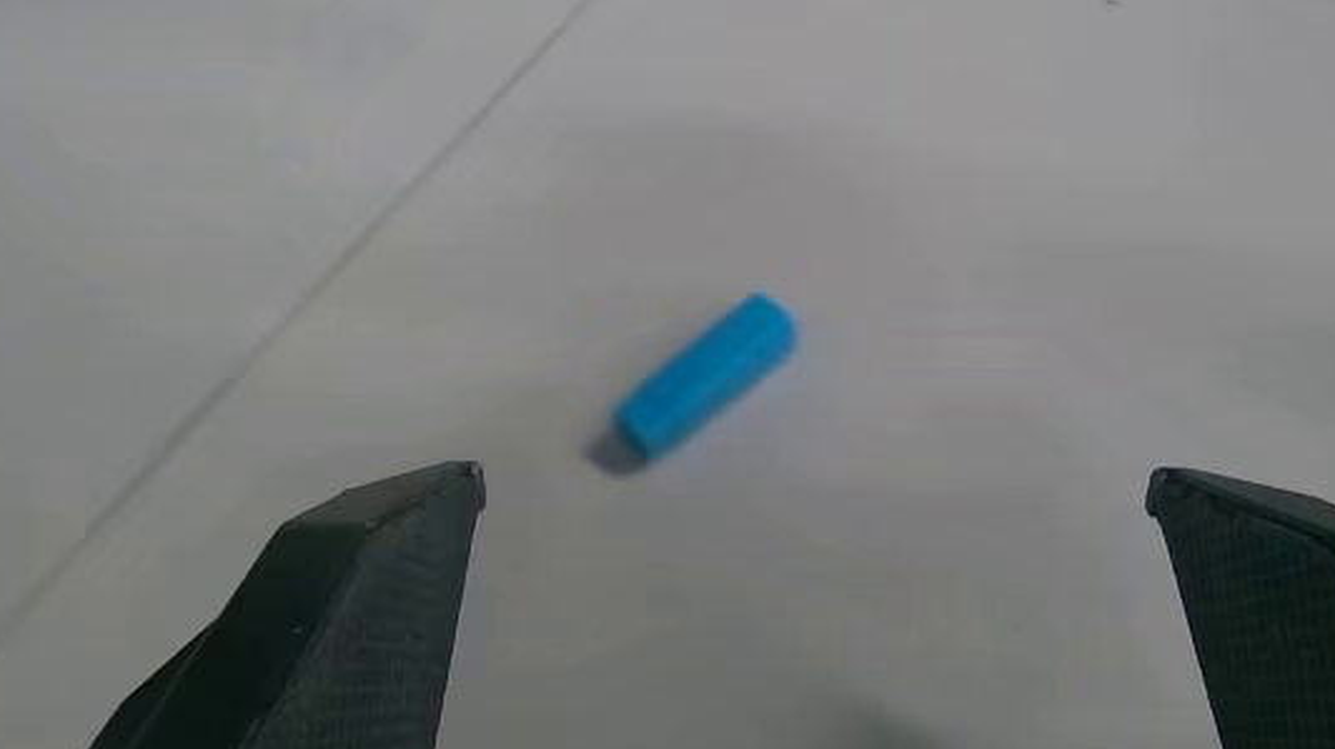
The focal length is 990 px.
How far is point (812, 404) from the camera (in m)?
0.156
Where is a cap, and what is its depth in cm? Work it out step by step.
Position in the image: (705, 371)
Edge pixels: (624, 442), (784, 314)
Span in the image = √((784 − 624)² + (442 − 314)²) = 205 px
True span ≈ 3.3 cm
Distance from the camera = focal length × true span ÷ span in the image = 990 × 3.3 ÷ 205 = 15.9 cm
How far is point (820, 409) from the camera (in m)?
0.155
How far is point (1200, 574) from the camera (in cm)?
9.2
